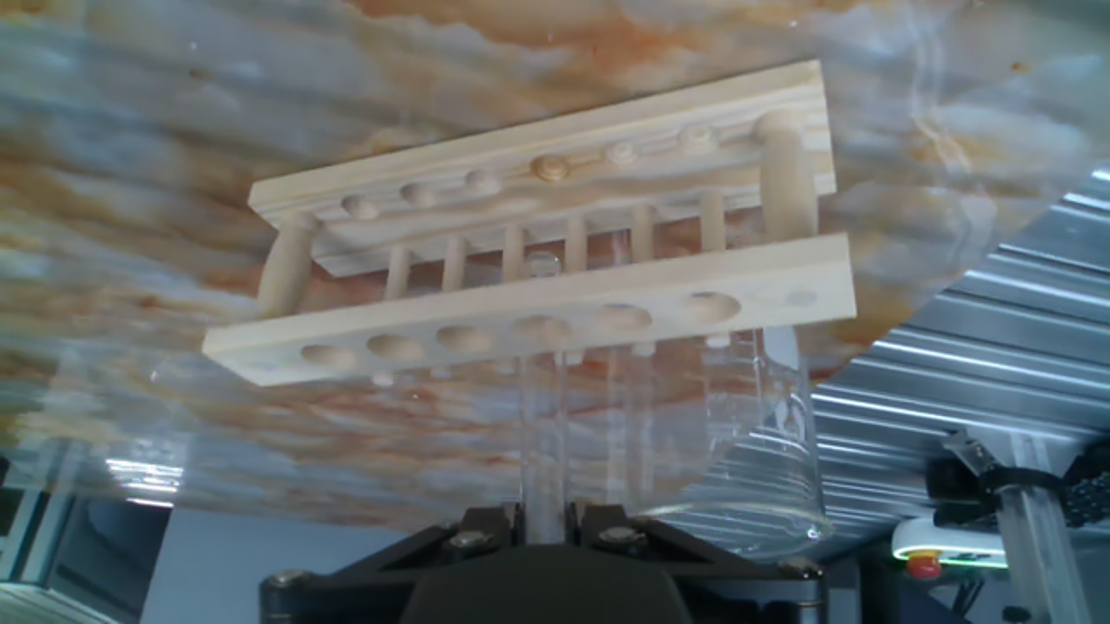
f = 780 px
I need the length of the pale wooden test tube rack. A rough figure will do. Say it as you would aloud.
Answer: twenty-three centimetres
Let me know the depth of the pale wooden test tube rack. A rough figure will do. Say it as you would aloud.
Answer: twenty-nine centimetres
